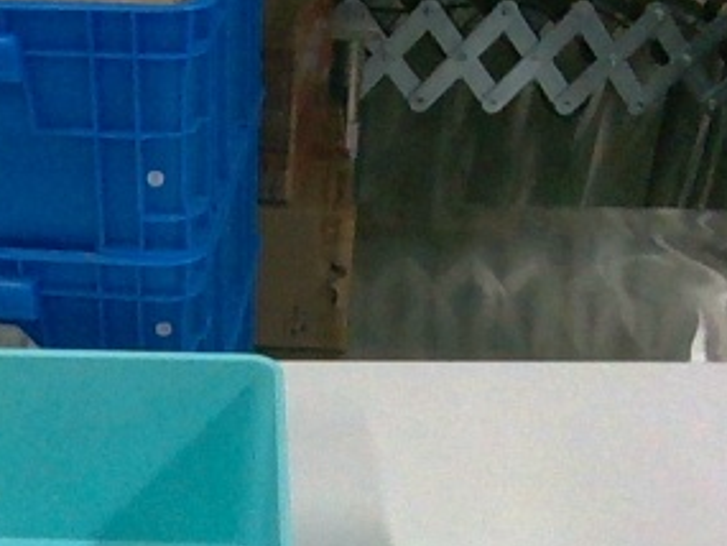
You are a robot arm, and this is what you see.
> Could you figure out which of the spot at (88,182) and the spot at (386,34) is farther away?
spot at (386,34)
> The spot at (468,62) is how far from the camera in metres?
1.559
> What is the distance between the camera and the spot at (424,519) in metres?
0.512
> What's the distance from my viewpoint to the spot at (207,62) in metres?
0.636
> I want to know how far the spot at (88,182) is from the spot at (207,62). [metres]
0.106
